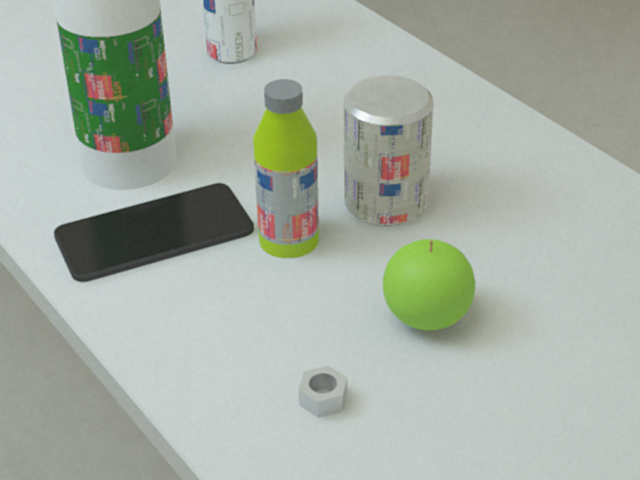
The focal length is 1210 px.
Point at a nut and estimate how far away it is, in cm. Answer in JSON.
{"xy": [321, 400], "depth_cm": 85.8}
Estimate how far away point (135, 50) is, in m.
1.008
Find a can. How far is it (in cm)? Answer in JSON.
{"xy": [387, 149], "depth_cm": 98.7}
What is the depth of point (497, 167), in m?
1.107
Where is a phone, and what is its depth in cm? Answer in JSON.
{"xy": [151, 231], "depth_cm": 102.6}
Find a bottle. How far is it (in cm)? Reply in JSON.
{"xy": [286, 173], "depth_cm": 95.4}
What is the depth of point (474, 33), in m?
2.545
